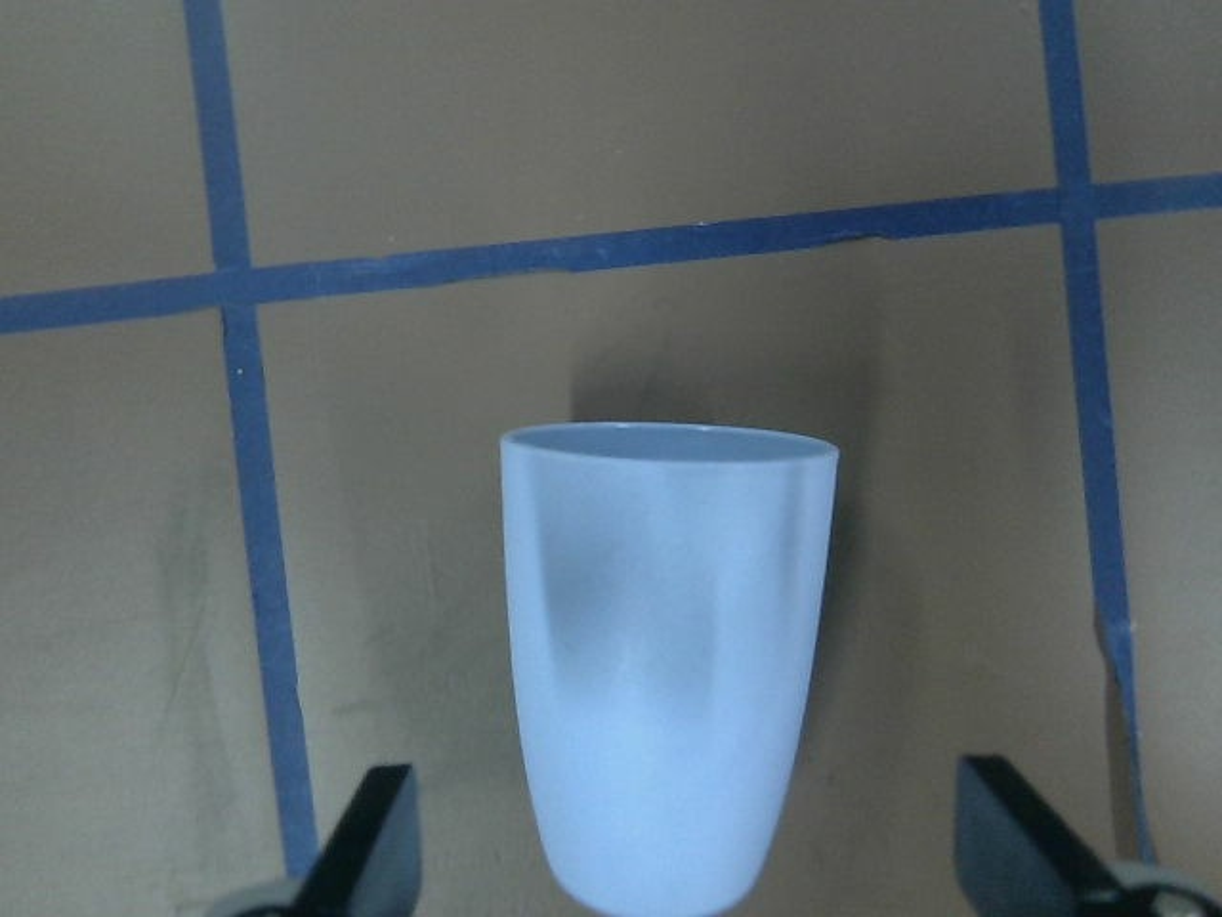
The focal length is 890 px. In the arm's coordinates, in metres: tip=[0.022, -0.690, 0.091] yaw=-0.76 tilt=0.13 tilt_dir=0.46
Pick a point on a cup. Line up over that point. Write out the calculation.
Cup: pixel (669, 648)
Spot straight below the gripper: (667, 738)
Offset right in the image ≈ 0.001 m
Offset up in the image ≈ 0.019 m
Image right, in the arm's axes = (cos(yaw), sin(yaw)) = (cos(-0.76), sin(-0.76)) = (0.725, -0.689)
Image up, in the arm's axes = (-sin(yaw), cos(yaw)) = (0.689, 0.725)
Move = offset right × image right + offset up × image up = 0.001 × (0.725, -0.689) + 0.019 × (0.689, 0.725) = (0.014, 0.013) m
New position = tip + move = (0.022, -0.690) + (0.014, 0.013) = (0.036, -0.677) m
Distance to move = √(0.014² + 0.013²) = 0.019 m
Already lined up (within 0.02 m)? 0.019 < 0.02, so yes
